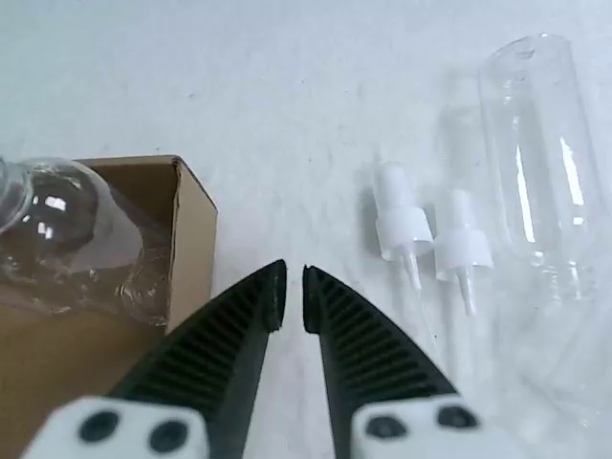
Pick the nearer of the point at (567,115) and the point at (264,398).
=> Closer: the point at (264,398)
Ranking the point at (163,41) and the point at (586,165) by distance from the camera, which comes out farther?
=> It would be the point at (163,41).
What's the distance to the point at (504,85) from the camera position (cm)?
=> Around 22.6 cm.
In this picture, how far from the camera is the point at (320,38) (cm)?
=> Its depth is about 25.5 cm.
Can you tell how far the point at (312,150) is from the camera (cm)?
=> Approximately 22.8 cm.
